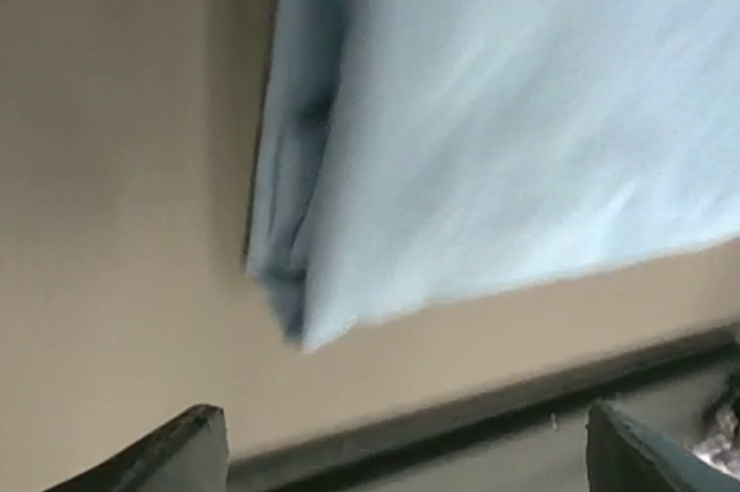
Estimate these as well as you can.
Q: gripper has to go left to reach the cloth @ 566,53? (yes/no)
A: No
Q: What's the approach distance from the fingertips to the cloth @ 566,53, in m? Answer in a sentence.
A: In the gripper's forward direction, the gap from the tips to the cloth @ 566,53 measures 0.076 m.
